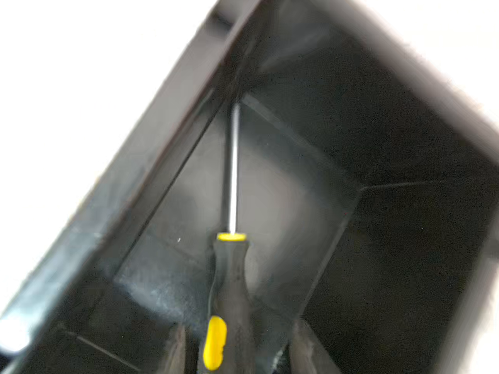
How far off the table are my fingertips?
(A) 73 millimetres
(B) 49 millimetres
(B)
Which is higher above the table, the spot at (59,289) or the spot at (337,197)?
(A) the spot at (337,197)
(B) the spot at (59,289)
(B)
